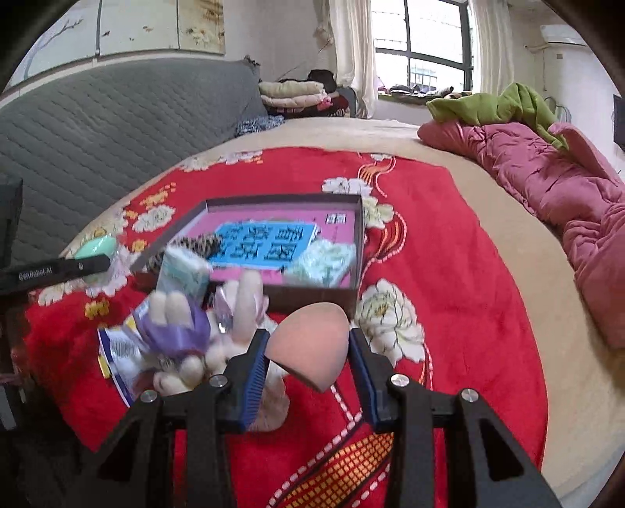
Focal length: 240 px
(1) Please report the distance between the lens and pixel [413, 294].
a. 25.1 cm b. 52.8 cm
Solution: a.
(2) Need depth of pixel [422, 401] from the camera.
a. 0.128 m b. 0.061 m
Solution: b.
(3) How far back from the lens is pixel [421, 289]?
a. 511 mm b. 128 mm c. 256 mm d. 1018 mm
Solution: c.
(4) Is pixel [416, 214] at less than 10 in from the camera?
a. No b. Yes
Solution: a.
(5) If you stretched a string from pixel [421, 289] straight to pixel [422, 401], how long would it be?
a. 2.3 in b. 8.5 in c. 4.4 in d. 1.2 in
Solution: b.
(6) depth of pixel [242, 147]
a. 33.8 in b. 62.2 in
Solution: a.
